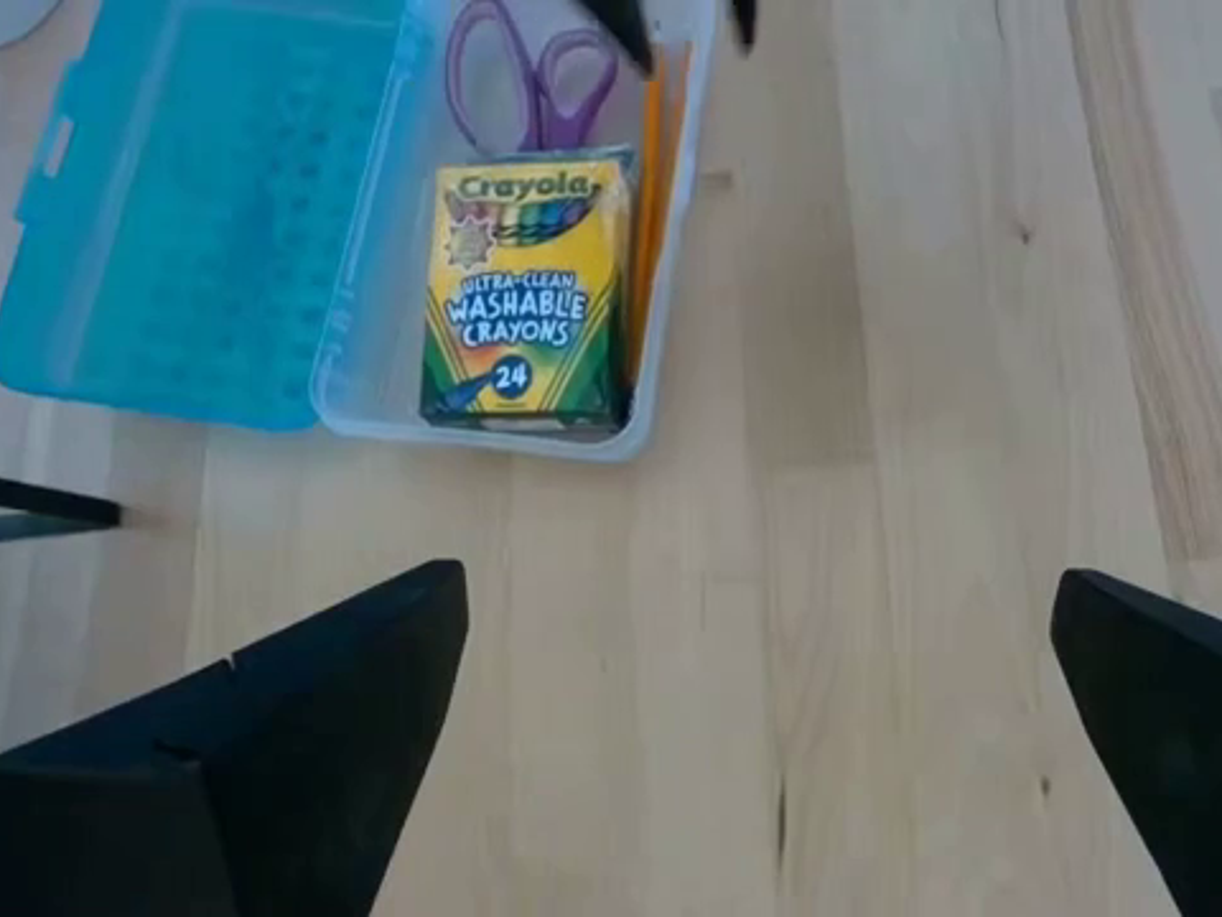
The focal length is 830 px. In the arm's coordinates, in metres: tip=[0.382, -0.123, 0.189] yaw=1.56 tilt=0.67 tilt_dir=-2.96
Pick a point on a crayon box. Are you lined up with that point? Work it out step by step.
Crayon box: pixel (528, 294)
Where the gripper would land if lowered vertically: (799, 684)
Offset right in the image ≈ -0.089 m
Offset up in the image ≈ 0.133 m
Image right, in the arm's axes = (cos(yaw), sin(yaw)) = (cos(1.56), sin(1.56)) = (0.011, 1.000)
Image up, in the arm's axes = (-sin(yaw), cos(yaw)) = (-1.000, 0.011)
Move = offset right * image right + offset up * image up = -0.089 * (0.011, 1.000) + 0.133 * (-1.000, 0.011) = (-0.134, -0.088) m
New position = tip + move = (0.382, -0.123) + (-0.134, -0.088) = (0.248, -0.211) m
Distance to move = sqrt((-0.134)^2 + (-0.088)^2) = 0.160 m
Lined up (within 0.02 m)? 0.160 >= 0.02, so no
